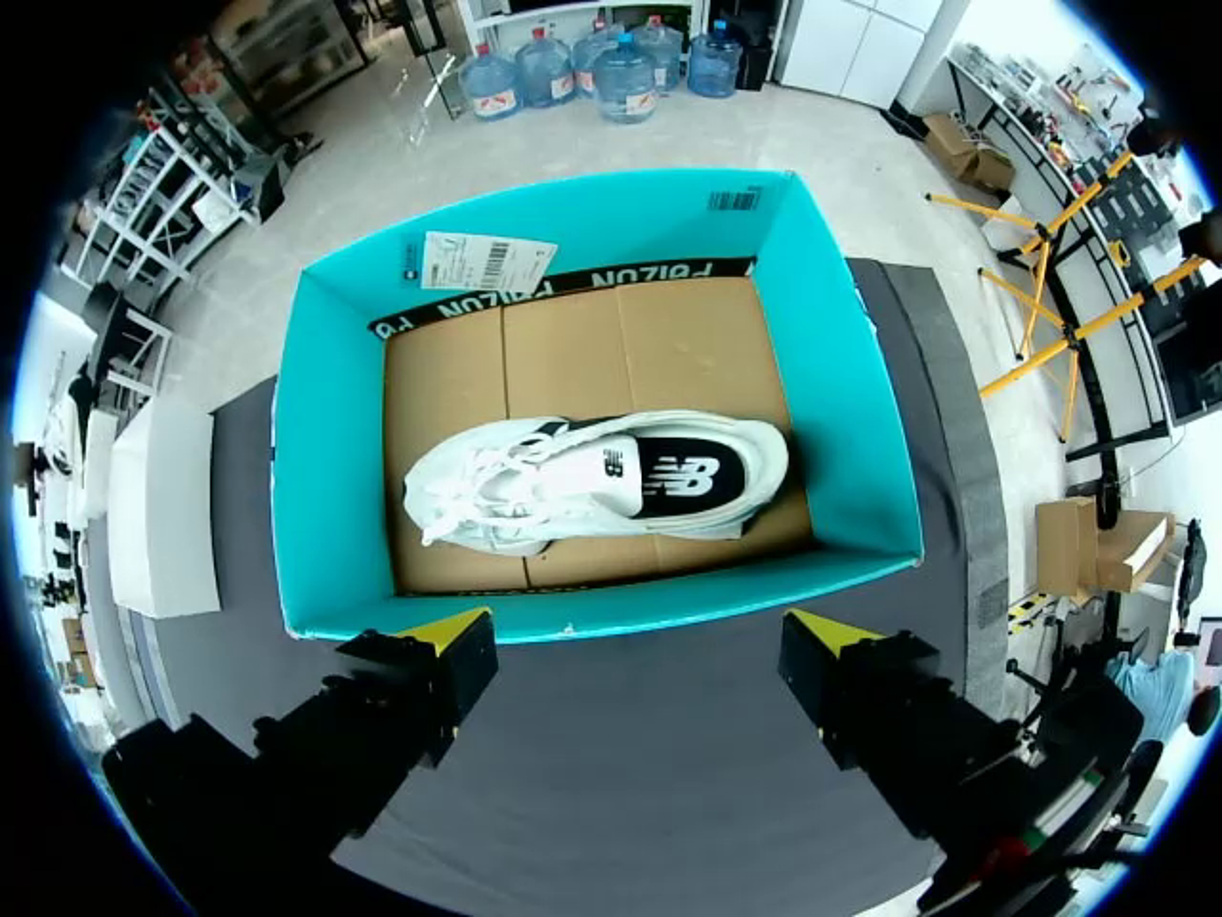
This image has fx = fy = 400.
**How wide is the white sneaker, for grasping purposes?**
7.3 centimeters

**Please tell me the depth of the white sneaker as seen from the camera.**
25.7 centimeters

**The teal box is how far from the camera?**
27.8 centimeters

